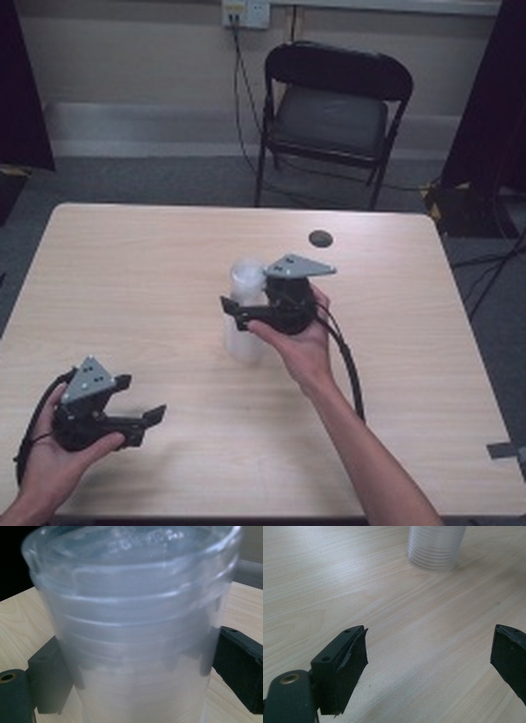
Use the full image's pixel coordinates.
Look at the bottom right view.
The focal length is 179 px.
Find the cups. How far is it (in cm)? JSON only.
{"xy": [436, 546], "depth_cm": 21.8}
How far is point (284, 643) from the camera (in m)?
0.154
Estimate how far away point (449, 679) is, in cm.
15.1
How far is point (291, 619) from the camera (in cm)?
17.0
